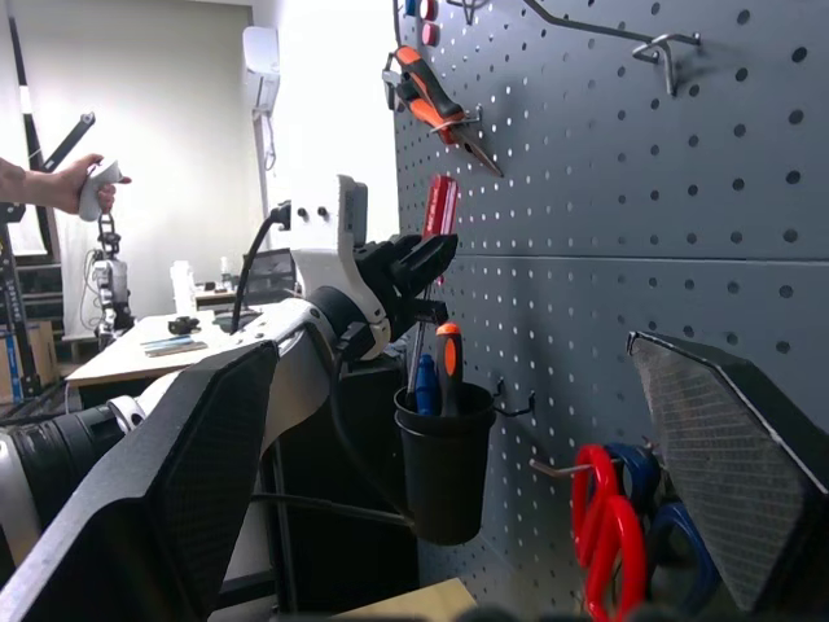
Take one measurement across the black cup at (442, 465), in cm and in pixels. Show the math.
Actual size ≈ 6.5 cm
Opposite edges: (404, 469), (486, 462)
Apparent size = √((486 - 404)² + (469 - 462)²) = 82 px
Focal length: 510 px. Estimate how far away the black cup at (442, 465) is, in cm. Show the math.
Distance = focal length × actual size / apparent size = 510 × 6.5 / 82 = 40.4 cm
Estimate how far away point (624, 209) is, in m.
0.283
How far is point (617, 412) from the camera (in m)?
0.311
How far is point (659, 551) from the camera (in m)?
0.255
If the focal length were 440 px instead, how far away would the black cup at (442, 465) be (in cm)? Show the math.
Distance = focal length × actual size / apparent size = 440 × 6.5 / 82 = 34.9 cm
